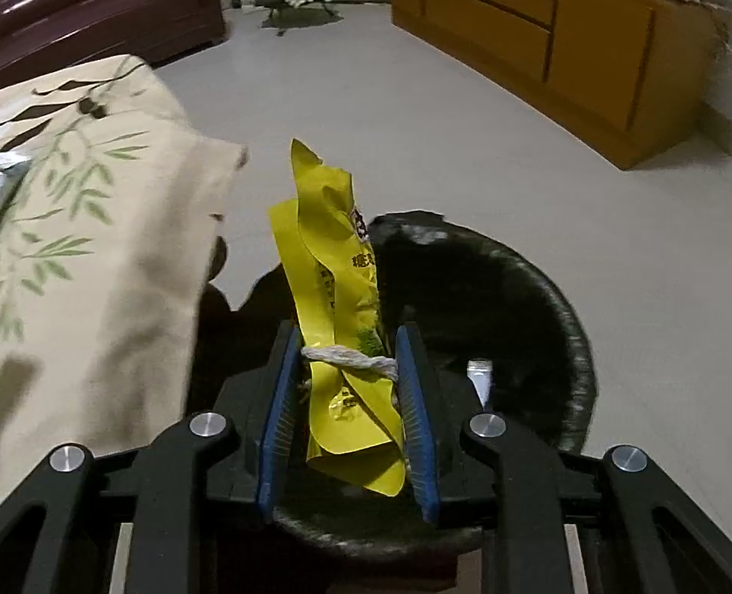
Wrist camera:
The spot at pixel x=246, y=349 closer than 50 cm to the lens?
Yep
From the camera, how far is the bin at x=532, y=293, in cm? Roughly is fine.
It's roughly 31 cm from the lens.
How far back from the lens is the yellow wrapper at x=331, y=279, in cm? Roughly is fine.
It's 12 cm away.
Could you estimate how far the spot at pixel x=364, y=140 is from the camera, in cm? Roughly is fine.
It's 129 cm away.
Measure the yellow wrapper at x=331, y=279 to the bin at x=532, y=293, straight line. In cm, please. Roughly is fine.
About 23 cm.
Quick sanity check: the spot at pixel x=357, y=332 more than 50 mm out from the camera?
Yep
